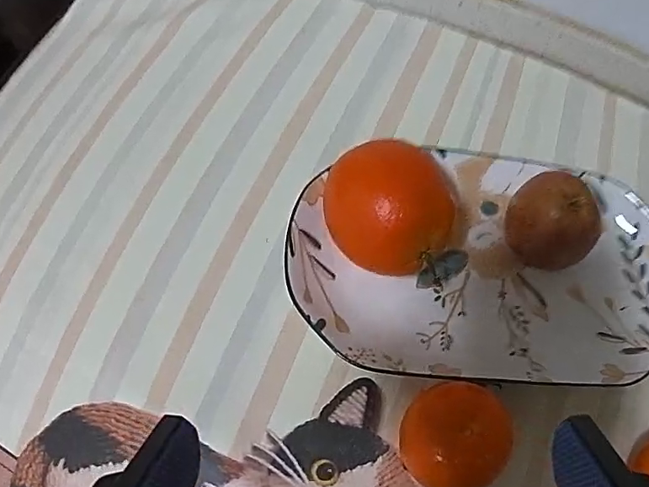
(1) Compared with panning left, does panning the camera right carry less or more chance of the white floral plate at x=479, y=316 blocking the middle of the view? Return JSON.
Solution: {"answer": "more"}
(2) If this photo were flipped top to bottom, which half would the part of the white floral plate at x=479, y=316 appear in, right or left? Return JSON.
Solution: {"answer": "right"}
